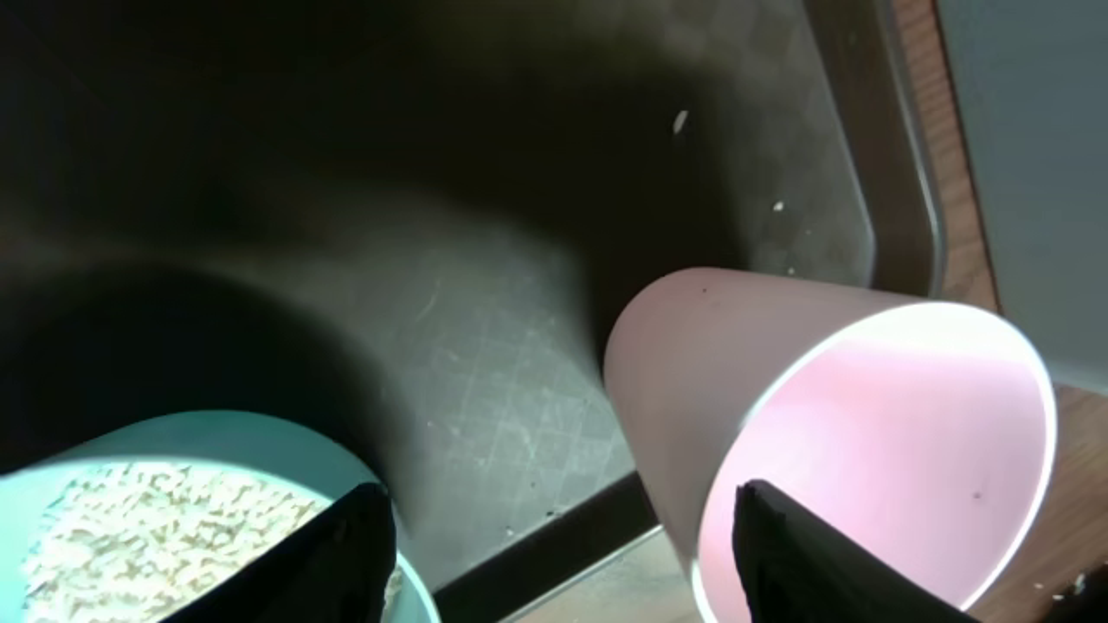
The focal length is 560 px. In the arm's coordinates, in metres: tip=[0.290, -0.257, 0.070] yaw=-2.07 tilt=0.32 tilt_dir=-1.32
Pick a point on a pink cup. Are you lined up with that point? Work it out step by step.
Pink cup: pixel (866, 431)
Going straight down, the gripper lands at: (495, 368)
Gap right in the image ≈ 0.085 m
Gap up in the image ≈ -0.006 m
Image right, in the arm's axes = (cos(yaw), sin(yaw)) = (cos(-2.07), sin(-2.07)) = (-0.479, -0.878)
Image up, in the arm's axes = (-sin(yaw), cos(yaw)) = (0.878, -0.479)
Move = gap right × image right + gap up × image up = 0.085 × (-0.479, -0.878) + (-0.006) × (0.878, -0.479) = (-0.046, -0.072) m
New position = tip + move = (0.290, -0.257) + (-0.046, -0.072) = (0.244, -0.329) m
Length of the move = √((-0.046)² + (-0.072)²) = 0.085 m
Lined up (within 0.02 m)? 0.085 ≥ 0.02, so no
